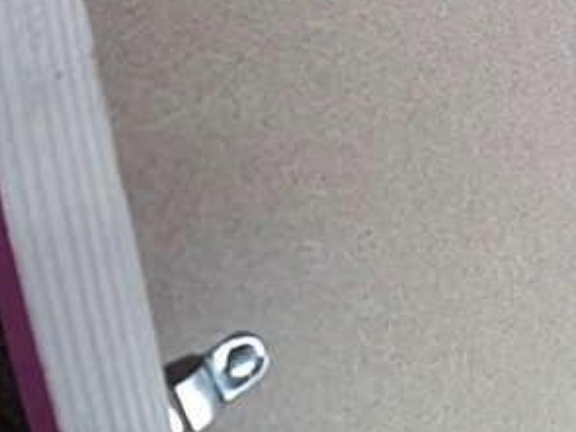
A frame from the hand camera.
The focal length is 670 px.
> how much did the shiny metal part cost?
Can't tell its price from a photo.
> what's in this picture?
A close-up of a speckled beige-brown surface with a ridged pale strip along the left side and a small shiny metal piece poking out near the bottom.
> If you measured from the camera, would point (539, 393) or point (286, 120) be closer?
Point (286, 120).
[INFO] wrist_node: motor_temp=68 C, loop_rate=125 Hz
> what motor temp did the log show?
The log shows a motor temp of 68 C.
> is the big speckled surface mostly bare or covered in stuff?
mostly bare
> i need the depth for point (424, 303)
Use inches.
4.7in.
